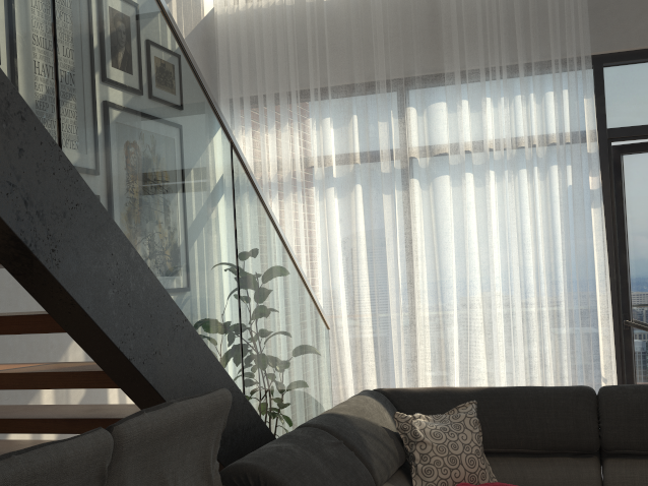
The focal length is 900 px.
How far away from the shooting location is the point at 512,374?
5276 millimetres

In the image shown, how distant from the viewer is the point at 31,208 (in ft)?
6.24

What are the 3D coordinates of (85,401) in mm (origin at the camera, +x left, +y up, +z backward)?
(1127, -747, -4227)

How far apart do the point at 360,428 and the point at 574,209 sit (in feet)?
8.01

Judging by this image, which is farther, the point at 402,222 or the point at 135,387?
the point at 402,222

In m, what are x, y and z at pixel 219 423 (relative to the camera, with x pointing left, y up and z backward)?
(0.28, -0.49, -2.42)

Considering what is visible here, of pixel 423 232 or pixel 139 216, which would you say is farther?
pixel 423 232

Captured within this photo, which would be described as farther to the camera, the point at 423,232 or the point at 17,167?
the point at 423,232

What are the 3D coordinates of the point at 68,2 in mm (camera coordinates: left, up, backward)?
(616, 579, -2173)

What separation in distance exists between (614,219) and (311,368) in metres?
2.45

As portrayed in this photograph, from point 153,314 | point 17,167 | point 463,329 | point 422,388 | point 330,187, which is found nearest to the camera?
point 17,167

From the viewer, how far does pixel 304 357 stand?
372cm

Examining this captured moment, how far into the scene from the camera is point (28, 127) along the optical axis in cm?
191

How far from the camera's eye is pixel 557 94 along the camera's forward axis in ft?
17.1

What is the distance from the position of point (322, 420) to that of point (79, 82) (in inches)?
61.3

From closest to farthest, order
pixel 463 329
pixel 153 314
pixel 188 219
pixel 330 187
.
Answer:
1. pixel 153 314
2. pixel 188 219
3. pixel 463 329
4. pixel 330 187

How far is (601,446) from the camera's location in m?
3.54

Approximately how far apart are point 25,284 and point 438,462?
6.42 feet

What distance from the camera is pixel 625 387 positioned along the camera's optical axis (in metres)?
3.68

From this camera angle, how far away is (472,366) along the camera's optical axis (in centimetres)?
544

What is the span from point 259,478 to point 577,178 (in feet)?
10.8

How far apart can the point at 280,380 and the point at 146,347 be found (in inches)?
45.6

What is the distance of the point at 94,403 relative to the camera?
430 cm
